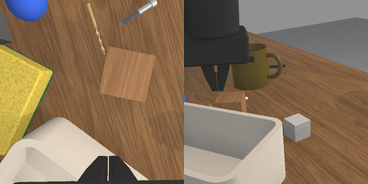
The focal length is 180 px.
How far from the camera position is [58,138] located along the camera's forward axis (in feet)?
0.594

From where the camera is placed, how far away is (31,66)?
0.193 m

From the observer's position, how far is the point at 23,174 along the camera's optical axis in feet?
0.810

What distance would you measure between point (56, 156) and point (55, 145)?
0.51 inches

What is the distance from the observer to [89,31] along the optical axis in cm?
21.4

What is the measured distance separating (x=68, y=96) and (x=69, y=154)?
80mm

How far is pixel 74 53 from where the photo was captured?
0.220 m

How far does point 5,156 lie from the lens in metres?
0.166

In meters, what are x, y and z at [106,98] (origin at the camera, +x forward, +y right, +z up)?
(0.220, 0.018, -0.008)

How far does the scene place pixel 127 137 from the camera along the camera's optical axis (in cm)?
22.1

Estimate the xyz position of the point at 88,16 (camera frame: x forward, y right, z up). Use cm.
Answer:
(21.3, -0.4, 8.9)

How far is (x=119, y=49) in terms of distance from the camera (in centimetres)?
16.6

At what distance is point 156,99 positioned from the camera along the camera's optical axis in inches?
8.26

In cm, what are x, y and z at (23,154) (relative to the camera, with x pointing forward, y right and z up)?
(19.2, -7.0, -6.4)
